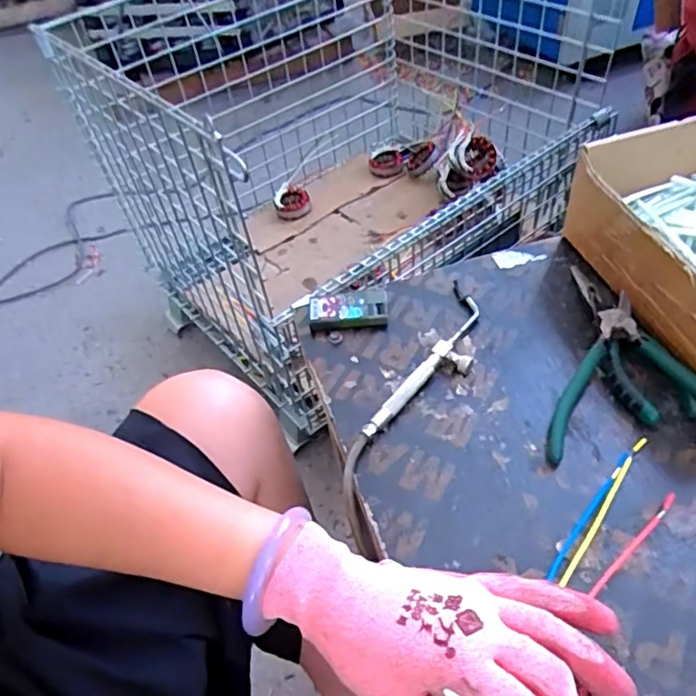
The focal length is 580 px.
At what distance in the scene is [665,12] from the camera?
100.0 centimetres

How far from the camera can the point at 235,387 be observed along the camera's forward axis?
0.49m

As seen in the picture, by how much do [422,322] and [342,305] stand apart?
0.229ft

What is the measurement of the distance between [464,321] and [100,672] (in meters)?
0.36

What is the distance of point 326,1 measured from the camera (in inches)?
51.91

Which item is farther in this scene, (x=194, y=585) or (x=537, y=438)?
(x=537, y=438)

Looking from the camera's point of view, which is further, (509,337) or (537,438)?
(509,337)

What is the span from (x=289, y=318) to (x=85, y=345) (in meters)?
0.77

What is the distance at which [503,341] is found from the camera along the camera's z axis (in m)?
0.47

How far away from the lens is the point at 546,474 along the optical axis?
1.279 feet

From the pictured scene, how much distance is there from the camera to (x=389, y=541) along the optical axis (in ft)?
1.21

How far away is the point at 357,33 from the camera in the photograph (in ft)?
4.75

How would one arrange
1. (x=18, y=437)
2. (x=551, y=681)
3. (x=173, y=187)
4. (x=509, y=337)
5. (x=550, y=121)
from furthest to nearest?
(x=550, y=121)
(x=173, y=187)
(x=509, y=337)
(x=18, y=437)
(x=551, y=681)

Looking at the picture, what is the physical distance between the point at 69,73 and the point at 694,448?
1.08 metres

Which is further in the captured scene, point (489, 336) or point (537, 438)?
point (489, 336)

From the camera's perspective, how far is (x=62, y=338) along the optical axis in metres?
1.38

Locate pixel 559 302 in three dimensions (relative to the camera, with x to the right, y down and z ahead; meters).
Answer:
(0.179, -0.038, 0.489)

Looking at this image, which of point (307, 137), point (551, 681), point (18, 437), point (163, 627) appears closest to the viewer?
point (551, 681)

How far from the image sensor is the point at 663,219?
19.89 inches

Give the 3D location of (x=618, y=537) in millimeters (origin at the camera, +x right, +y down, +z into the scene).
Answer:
(169, 119, 358)

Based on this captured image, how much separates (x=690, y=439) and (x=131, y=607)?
401mm

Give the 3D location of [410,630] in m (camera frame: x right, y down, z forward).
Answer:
(0.030, 0.133, 0.270)

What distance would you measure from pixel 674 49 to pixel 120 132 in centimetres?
91.7
